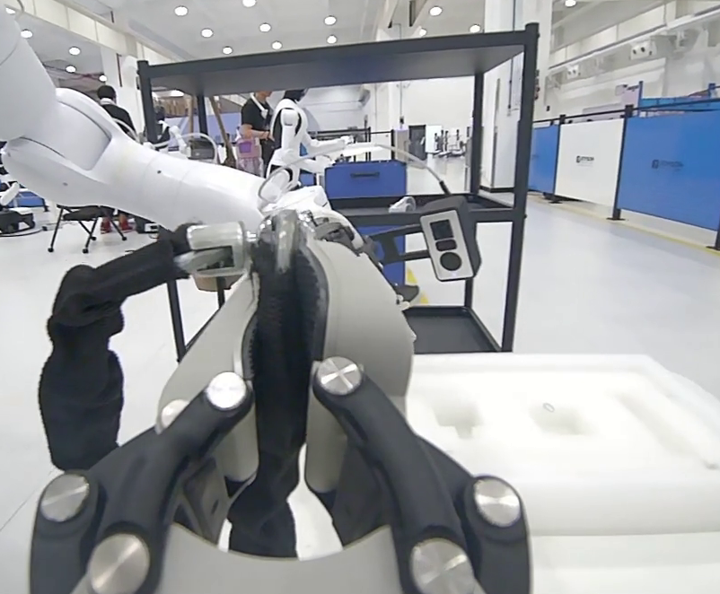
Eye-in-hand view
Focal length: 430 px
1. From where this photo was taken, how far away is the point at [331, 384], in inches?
The depth is 3.3 in.
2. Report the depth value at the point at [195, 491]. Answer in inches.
Looks like 2.9 in.
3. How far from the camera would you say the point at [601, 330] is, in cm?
219.7 cm or so.
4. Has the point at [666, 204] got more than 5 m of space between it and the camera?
no
